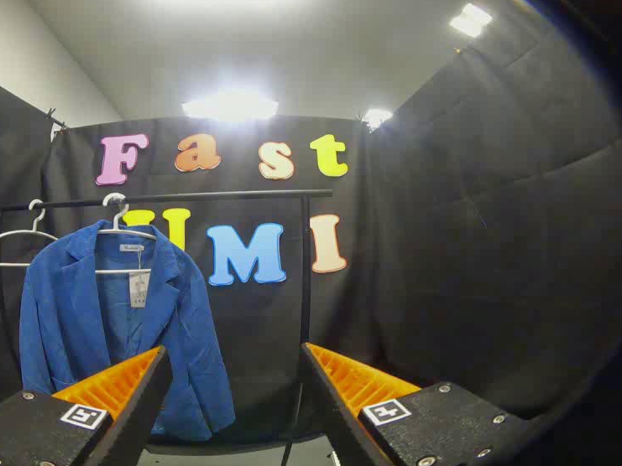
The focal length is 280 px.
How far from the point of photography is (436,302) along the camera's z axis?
96.0 centimetres

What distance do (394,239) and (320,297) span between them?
0.473 m

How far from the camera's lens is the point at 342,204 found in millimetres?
1388

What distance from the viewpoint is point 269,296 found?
3.978 feet

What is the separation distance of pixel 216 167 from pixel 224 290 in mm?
698

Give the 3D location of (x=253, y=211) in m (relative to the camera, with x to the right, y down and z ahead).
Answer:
(-0.275, -0.117, 1.262)

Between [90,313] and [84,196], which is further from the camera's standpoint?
[84,196]

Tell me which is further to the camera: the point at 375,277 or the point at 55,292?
the point at 375,277

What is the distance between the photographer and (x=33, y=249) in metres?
0.787

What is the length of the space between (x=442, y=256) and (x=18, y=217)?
6.571ft

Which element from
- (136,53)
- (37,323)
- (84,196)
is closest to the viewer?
(37,323)

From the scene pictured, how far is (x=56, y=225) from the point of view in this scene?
34.72 inches

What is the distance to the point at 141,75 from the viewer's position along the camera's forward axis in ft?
6.629

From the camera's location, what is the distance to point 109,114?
93.19 inches

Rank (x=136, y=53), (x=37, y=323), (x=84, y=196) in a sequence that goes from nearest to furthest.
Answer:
1. (x=37, y=323)
2. (x=84, y=196)
3. (x=136, y=53)

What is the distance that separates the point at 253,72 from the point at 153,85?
1.174 m

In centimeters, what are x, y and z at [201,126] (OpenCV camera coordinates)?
(-56.6, -67.7, 128.0)

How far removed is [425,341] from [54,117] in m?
2.516

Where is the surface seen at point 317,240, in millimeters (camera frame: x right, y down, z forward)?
(34, 44, 1309)

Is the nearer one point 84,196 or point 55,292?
point 55,292

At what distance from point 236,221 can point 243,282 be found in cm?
33.0

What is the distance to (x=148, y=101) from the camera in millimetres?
2485

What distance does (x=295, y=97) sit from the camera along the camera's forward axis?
293.0 centimetres
